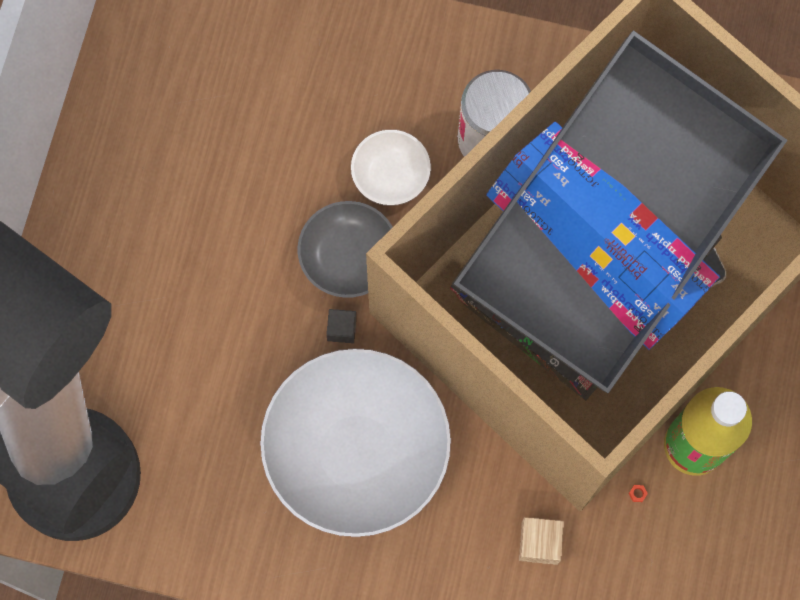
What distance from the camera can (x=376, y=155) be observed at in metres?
1.844

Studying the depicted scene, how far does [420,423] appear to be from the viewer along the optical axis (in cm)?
175.1

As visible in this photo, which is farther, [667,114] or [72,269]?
[72,269]

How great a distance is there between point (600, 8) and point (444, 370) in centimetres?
108.3

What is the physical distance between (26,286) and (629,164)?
2.041 ft

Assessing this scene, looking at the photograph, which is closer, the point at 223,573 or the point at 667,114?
the point at 667,114

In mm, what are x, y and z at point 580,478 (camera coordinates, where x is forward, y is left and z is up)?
(1624, -170, -168)

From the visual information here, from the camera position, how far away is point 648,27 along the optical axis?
5.729 ft

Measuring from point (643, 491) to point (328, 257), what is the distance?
408 millimetres

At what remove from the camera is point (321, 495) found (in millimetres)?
1743

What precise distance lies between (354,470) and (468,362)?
21.6 cm

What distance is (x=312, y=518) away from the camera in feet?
5.583

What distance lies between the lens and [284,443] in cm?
174.1

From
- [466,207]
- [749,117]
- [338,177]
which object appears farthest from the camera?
[338,177]

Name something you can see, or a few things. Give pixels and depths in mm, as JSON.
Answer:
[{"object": "bowl", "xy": [390, 167], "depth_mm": 1842}, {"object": "cube", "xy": [541, 541], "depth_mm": 1705}]

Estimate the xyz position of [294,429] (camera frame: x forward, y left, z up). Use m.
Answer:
(1.752, 0.107, -0.132)

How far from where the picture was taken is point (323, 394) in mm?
1762

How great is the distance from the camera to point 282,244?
5.984 feet
